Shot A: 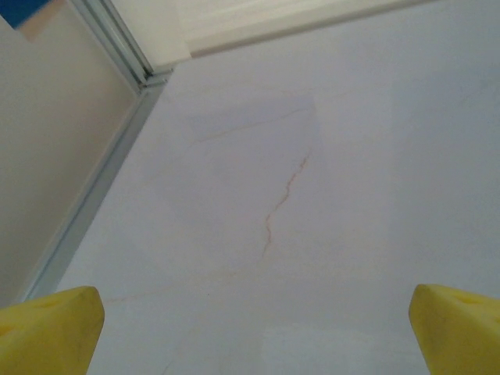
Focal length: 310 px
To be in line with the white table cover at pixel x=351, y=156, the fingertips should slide 78 mm right.
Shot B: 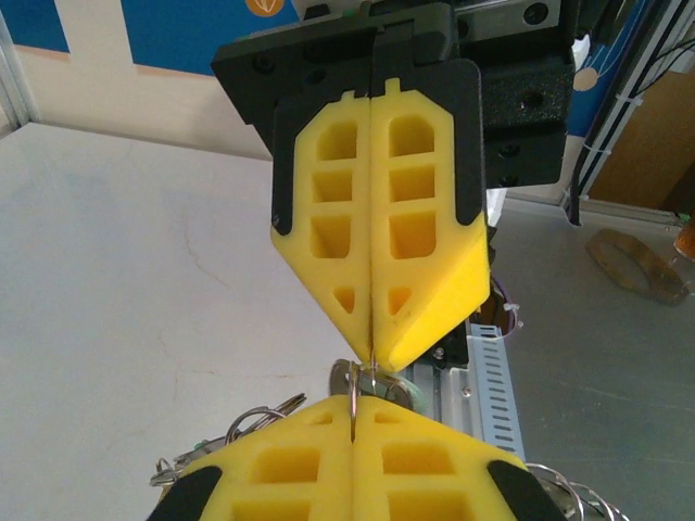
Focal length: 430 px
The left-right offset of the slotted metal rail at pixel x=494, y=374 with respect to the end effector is 161 mm right.
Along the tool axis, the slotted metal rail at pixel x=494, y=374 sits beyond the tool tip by 307 mm.
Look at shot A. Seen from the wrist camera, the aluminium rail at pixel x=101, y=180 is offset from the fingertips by 180 mm left.
